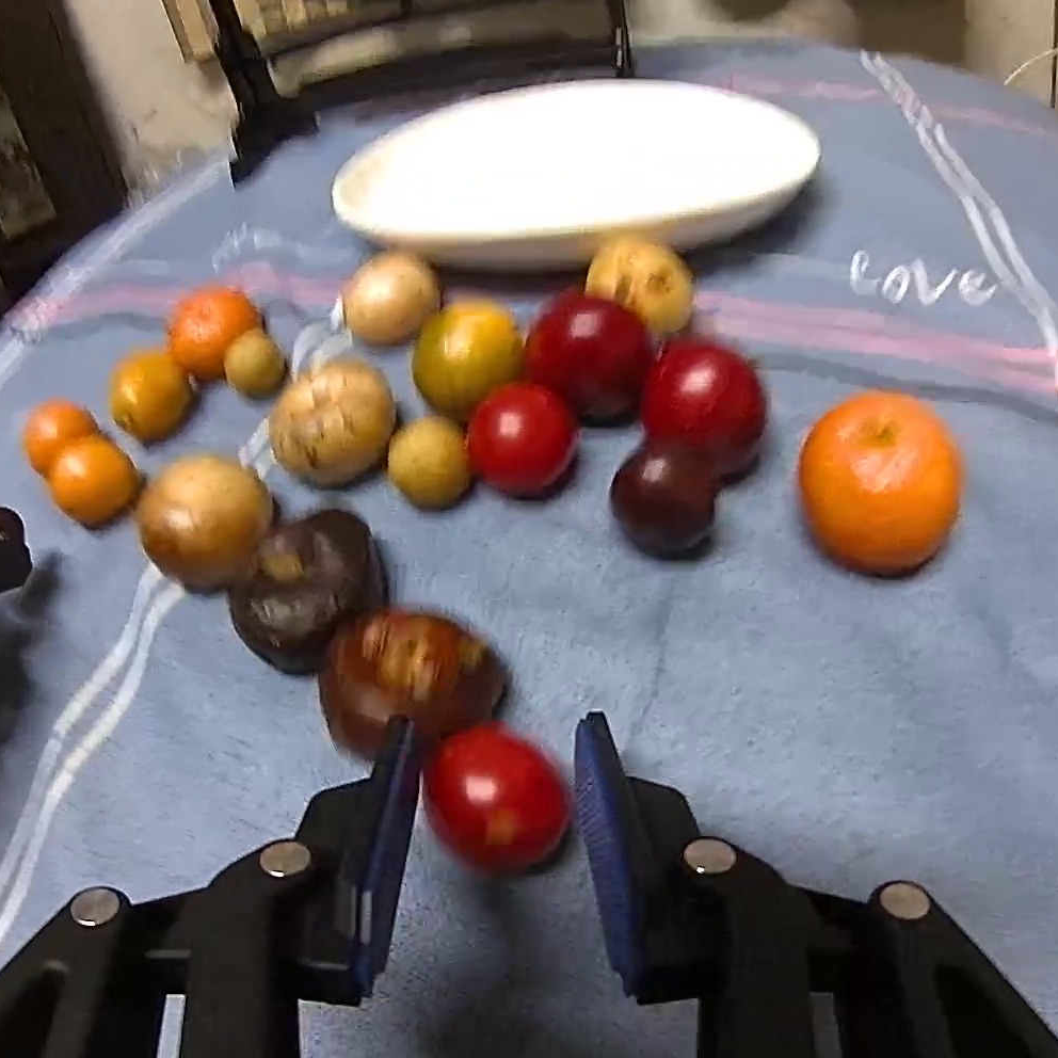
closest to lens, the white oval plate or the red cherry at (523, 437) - the red cherry
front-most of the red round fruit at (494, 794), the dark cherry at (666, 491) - the red round fruit
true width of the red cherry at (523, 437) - 3.1 cm
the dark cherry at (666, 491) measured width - 2.6 cm
